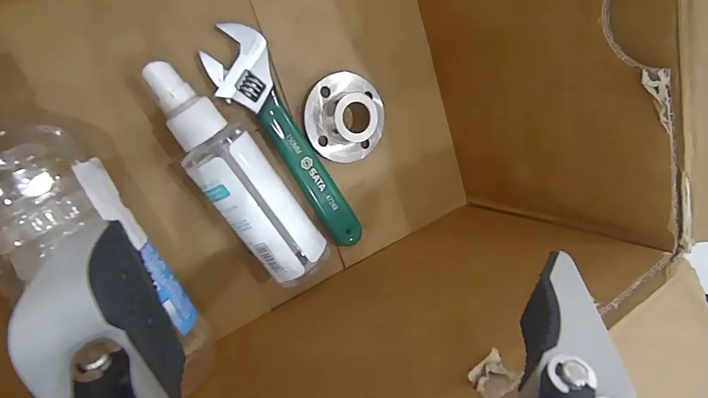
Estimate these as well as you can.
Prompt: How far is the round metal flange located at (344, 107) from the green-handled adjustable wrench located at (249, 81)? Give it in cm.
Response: about 5.7 cm

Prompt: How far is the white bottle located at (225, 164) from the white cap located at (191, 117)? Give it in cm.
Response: about 2.8 cm

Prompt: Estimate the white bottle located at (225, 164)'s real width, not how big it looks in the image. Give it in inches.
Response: about 1.5 in

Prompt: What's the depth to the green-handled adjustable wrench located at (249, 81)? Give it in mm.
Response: about 220 mm

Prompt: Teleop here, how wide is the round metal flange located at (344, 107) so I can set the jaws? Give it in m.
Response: about 0.049 m

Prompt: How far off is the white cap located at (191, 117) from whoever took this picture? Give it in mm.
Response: about 202 mm

